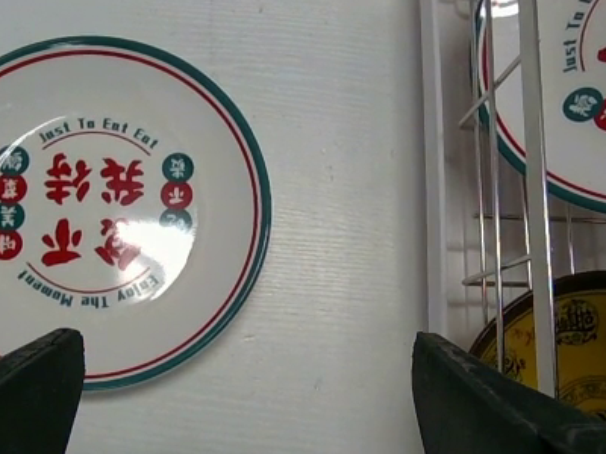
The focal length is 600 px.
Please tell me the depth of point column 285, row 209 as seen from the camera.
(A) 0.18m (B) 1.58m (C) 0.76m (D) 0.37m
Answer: D
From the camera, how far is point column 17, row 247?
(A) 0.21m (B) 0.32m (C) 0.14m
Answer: B
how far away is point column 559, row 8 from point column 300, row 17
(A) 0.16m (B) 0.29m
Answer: A
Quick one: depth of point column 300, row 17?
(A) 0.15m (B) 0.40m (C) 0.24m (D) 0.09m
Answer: B
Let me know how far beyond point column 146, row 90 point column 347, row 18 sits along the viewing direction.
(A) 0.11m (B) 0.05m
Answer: B
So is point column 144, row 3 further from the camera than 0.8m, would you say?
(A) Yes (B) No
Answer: B
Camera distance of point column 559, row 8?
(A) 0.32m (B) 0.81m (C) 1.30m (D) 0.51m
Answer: A
